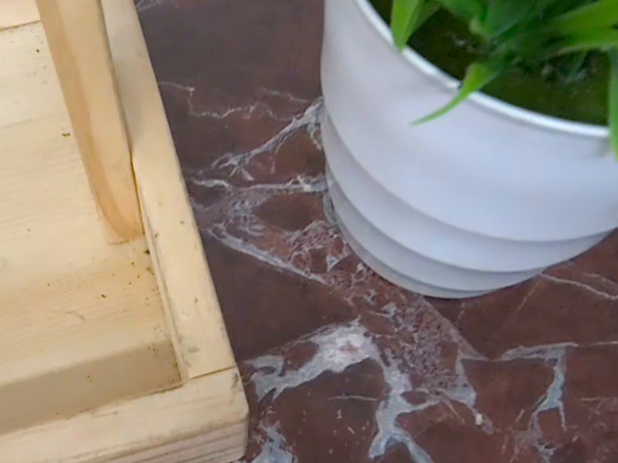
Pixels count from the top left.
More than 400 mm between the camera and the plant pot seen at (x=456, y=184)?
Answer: No.
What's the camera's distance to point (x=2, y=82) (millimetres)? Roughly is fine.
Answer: It's 288 mm away.
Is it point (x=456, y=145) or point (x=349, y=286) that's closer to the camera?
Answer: Point (x=456, y=145) is in front.
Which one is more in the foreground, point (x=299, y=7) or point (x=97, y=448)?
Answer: Closer: point (x=97, y=448)
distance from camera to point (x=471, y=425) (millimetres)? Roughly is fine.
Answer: Somewhere near 244 mm.
